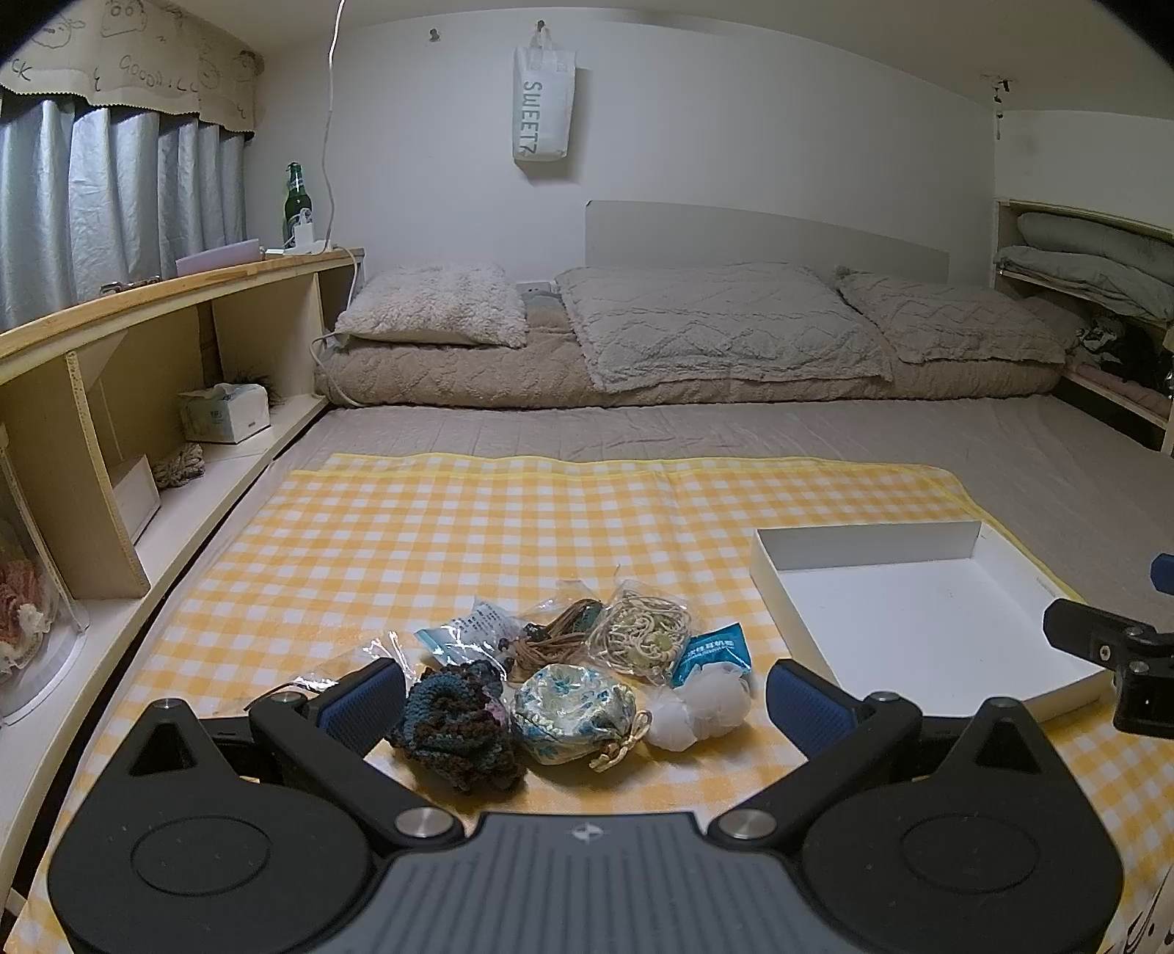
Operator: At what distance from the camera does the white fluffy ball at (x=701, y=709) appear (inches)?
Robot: It's 13.2 in away.
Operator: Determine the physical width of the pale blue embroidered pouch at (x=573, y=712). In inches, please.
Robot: My estimate is 3.4 in.
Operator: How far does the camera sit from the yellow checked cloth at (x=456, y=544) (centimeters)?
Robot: I'd say 57.3 cm.
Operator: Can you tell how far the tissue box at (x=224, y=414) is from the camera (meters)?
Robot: 0.716 m from the camera.
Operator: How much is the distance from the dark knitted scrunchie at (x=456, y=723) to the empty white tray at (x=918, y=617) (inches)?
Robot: About 16.9 in apart.
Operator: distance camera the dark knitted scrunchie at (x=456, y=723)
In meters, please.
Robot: About 0.294 m from the camera.
